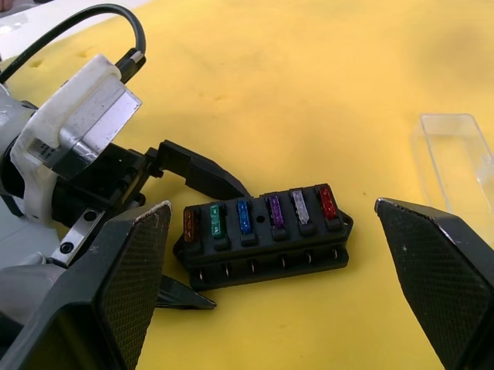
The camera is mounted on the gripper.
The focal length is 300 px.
Does the black fuse box at (280,234) come in narrower than 7 centimetres? (yes/no)

yes

To get to the green fuse at (217,230) in this view, which way must the red fuse at (328,206) slide, left or right?

left

What displacement of the black fuse box at (280,234), in camera-frame left/right, up/down and forward/back, would make it coincide with the green fuse at (217,230)? In centimetres, please.

left 3.5 centimetres; up 0.1 centimetres; forward 0.5 centimetres

